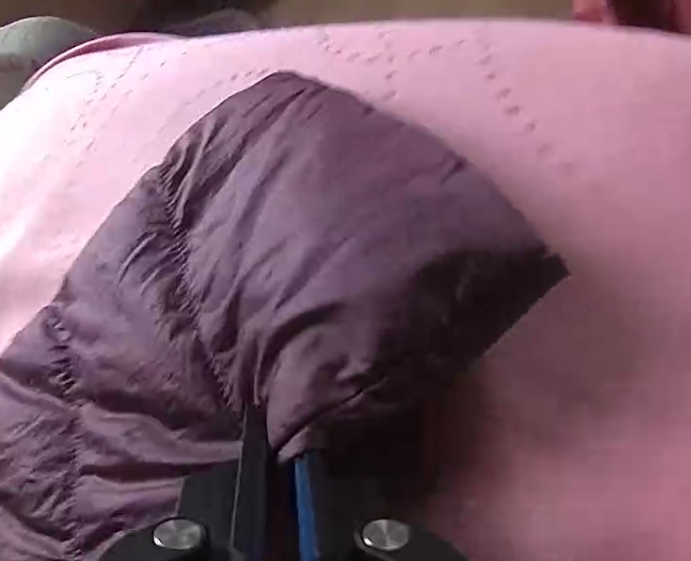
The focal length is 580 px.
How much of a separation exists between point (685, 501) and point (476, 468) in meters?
0.053

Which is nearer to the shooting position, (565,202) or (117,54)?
(565,202)

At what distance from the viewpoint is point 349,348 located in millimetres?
122

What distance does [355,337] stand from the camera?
123 millimetres

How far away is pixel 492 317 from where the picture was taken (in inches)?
5.12

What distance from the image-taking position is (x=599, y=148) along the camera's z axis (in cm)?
15.9

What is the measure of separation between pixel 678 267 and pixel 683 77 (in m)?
0.074

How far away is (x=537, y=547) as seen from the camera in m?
0.119

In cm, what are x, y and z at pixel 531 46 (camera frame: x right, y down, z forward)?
(6.9, -8.3, 18.9)

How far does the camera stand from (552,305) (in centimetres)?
14.6

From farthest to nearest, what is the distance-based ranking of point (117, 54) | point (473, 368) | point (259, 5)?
point (259, 5) > point (117, 54) > point (473, 368)

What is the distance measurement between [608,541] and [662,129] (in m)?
0.117

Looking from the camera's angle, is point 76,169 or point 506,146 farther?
point 76,169

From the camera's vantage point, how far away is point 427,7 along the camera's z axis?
3.416 ft

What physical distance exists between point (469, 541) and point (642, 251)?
0.086 meters

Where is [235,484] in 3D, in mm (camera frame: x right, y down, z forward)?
(-19, 36, 97)

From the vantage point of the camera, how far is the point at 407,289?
0.126 m

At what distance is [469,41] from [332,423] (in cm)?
15.4

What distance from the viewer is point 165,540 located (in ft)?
0.247

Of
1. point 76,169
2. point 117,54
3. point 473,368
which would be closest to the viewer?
point 473,368

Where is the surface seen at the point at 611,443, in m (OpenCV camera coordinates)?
(0.064, 0.038, 0.123)

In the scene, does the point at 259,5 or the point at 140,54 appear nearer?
the point at 140,54
